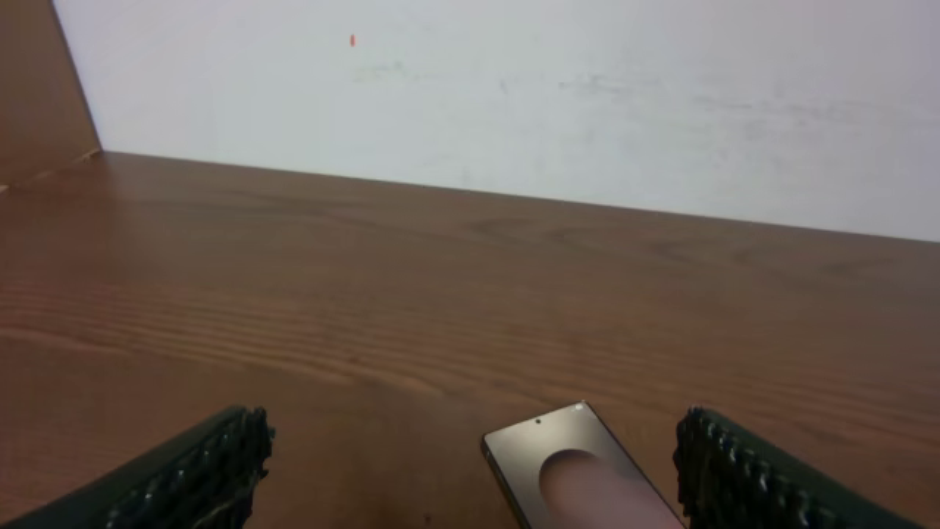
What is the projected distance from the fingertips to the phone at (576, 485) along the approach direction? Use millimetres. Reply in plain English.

Measured along the approach axis, the fingertips are short of the phone at (576, 485) by 109 millimetres.

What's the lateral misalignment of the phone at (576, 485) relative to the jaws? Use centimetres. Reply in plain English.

The horizontal offset in the image from the tool tip to the phone at (576, 485) is 5.6 centimetres right.

